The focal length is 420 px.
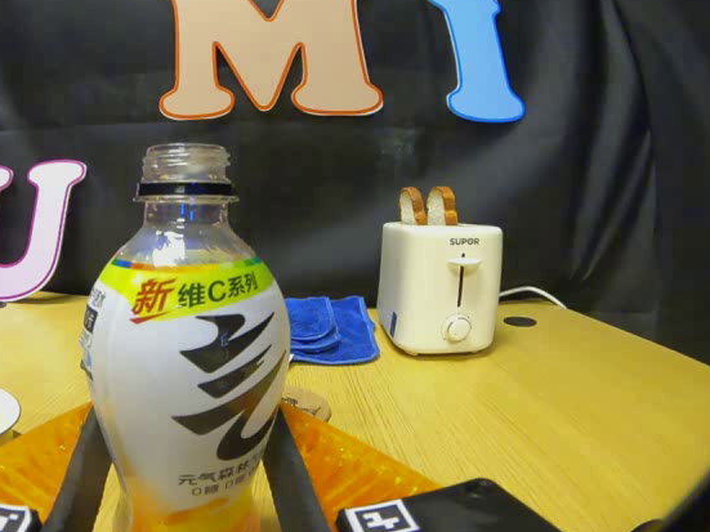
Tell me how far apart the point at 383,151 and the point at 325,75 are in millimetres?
183

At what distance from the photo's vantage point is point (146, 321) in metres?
0.083

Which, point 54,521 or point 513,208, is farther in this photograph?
point 513,208

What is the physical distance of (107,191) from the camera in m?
0.628

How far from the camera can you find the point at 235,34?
571mm

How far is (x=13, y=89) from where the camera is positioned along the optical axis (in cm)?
52.6

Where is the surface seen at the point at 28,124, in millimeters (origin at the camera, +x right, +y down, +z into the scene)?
(-608, -317, 558)

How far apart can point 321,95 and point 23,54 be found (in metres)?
0.614

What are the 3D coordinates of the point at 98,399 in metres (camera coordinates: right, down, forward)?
(-0.063, 0.043, 0.088)

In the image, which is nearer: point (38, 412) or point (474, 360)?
point (38, 412)

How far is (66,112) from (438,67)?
2.395 feet

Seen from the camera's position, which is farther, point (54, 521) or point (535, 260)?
point (535, 260)

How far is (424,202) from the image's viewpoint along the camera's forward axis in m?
0.754

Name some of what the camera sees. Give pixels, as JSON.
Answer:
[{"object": "water bottle", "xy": [188, 371]}]

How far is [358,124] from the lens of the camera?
0.693 m

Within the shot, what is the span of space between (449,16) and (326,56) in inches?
12.00

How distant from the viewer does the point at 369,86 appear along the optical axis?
678mm

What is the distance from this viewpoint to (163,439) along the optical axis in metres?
0.089
